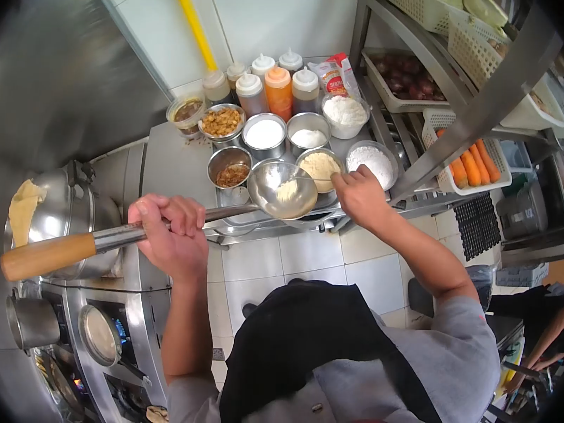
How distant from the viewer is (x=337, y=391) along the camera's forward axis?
0.164 metres

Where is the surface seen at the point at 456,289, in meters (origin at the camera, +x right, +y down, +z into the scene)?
(0.314, 0.140, 0.276)

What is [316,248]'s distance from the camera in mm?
1409

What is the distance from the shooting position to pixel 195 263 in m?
0.229

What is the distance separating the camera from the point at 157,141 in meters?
0.681

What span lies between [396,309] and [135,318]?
4.927 ft

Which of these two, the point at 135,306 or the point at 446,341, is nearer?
the point at 446,341

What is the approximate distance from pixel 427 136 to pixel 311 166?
1.257 ft

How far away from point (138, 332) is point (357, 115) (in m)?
1.100

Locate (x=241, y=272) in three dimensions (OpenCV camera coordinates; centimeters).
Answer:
(-26.8, 40.9, 138.9)

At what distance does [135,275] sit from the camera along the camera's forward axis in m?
0.664

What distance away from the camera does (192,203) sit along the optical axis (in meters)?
0.248

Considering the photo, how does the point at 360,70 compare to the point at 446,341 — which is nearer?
the point at 446,341

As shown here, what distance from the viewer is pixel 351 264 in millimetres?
1349

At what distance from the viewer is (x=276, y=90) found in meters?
0.518

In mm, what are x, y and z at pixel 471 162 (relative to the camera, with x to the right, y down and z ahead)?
(593, -148, 467)

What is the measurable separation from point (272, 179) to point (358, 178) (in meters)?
0.174

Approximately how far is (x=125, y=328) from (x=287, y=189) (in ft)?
2.692

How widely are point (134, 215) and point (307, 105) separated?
1.733 ft

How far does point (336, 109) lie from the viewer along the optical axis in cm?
59.1
